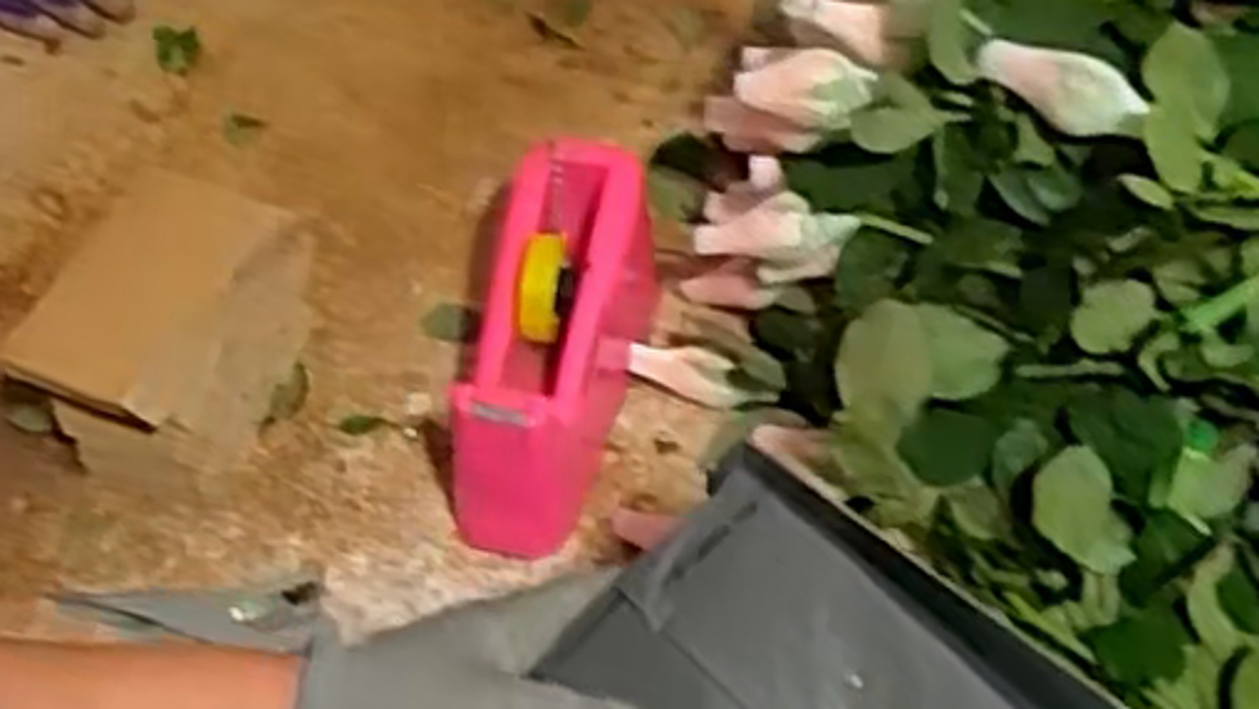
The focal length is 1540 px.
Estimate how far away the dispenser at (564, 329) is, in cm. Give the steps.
Endpoints: (608, 144), (498, 556)
True size ≈ 22.2 cm
Apparent size = √((608 − 498)² + (556 − 144)²) = 426 px
Depth = focal length × true size / apparent size = 1540 × 22.2 / 426 = 80.3 cm
